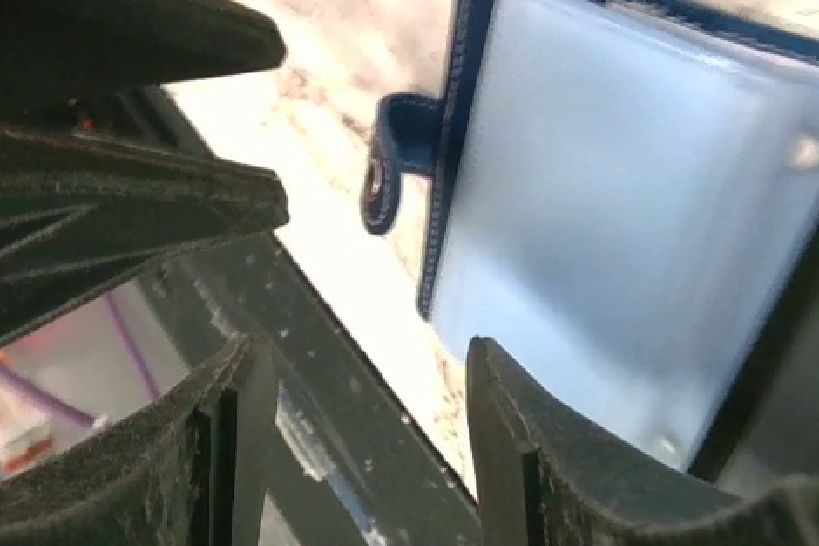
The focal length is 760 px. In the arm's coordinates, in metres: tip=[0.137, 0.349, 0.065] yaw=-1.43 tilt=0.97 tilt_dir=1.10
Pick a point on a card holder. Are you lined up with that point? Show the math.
Card holder: at (643, 128)
Spot straight below the gripper: (505, 295)
Gap right in the picture ≈ 0.031 m
Gap up in the picture ≈ 0.044 m
Picture right, in the arm's axes = (cos(yaw), sin(yaw)) = (cos(-1.43), sin(-1.43)) = (0.140, -0.990)
Picture up, in the arm's axes = (-sin(yaw), cos(yaw)) = (0.990, 0.140)
Move = gap right * picture right + gap up * picture up = 0.031 * (0.140, -0.990) + 0.044 * (0.990, 0.140) = (0.048, -0.025) m
Target = tip + move = (0.137, 0.349) + (0.048, -0.025) = (0.185, 0.324) m
Distance to move = sqrt(0.048^2 + (-0.025)^2) = 0.054 m
Lined up (within 0.02 m)? 0.054 >= 0.02, so no
